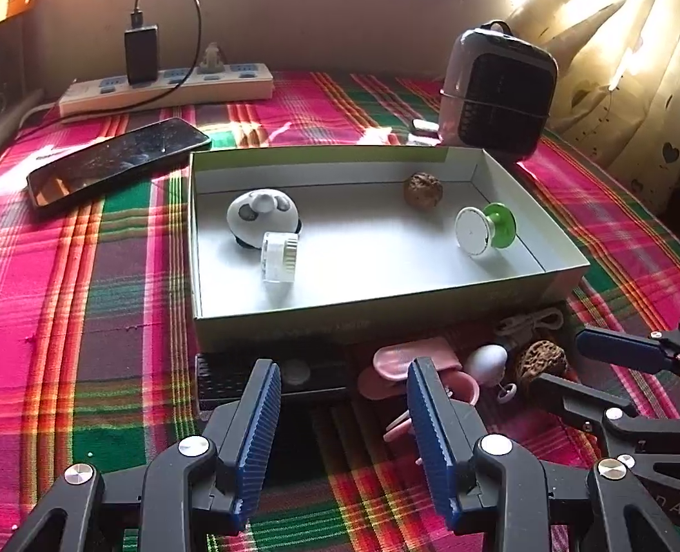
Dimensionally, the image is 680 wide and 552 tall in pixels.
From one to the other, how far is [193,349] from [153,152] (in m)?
0.190

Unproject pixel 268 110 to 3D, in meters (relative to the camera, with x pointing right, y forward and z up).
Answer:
(-0.078, 0.400, 0.179)

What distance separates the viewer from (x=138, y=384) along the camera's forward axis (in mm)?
167

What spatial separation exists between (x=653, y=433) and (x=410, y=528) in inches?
4.14

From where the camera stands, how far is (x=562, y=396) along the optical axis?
154 mm

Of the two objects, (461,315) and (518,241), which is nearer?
(461,315)

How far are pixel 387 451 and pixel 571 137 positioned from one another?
2.660ft

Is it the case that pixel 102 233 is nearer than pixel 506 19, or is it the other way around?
pixel 102 233

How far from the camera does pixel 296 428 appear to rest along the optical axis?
0.547 feet

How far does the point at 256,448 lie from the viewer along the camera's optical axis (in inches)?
3.34

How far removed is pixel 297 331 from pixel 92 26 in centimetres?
56.6

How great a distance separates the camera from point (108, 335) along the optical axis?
18.2cm

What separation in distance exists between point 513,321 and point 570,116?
0.594m

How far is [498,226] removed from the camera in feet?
0.853

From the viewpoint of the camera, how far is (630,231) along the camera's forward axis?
348 mm

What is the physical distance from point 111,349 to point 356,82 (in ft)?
1.579

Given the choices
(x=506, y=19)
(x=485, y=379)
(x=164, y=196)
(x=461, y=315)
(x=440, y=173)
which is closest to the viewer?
(x=485, y=379)

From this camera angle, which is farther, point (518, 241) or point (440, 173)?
point (440, 173)

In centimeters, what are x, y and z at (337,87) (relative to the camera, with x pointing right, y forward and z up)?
(-0.4, 48.7, 25.0)

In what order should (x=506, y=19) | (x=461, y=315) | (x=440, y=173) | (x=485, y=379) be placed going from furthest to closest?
(x=506, y=19)
(x=440, y=173)
(x=461, y=315)
(x=485, y=379)

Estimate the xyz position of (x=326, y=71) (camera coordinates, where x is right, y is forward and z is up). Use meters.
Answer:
(-0.021, 0.541, 0.307)

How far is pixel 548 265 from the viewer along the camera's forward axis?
26.3cm

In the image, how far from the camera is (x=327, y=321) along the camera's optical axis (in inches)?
7.00
